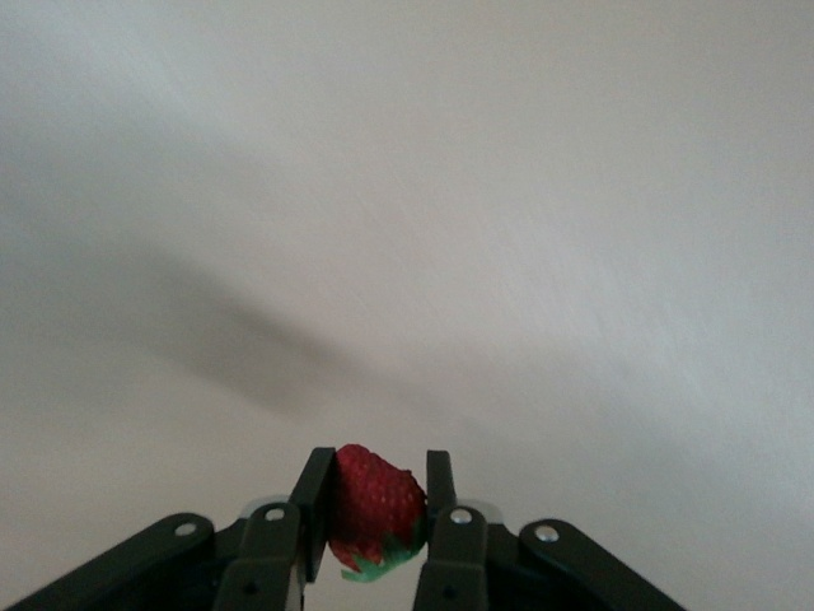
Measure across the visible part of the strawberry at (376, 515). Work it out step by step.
Physical size ≈ 3.3 cm
Edges: (376, 455), (376, 578)
Size in pixels = 578 - 455 = 123 px
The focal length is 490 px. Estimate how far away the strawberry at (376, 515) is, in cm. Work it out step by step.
Depth = focal length × physical size / size in pixels = 490 × 3.3 / 123 = 13.1 cm
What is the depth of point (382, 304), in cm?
24.1
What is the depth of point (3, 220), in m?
0.221
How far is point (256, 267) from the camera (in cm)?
23.4
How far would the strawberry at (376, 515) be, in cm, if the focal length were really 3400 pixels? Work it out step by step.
Depth = focal length × physical size / size in pixels = 3400 × 3.3 / 123 = 91.2 cm
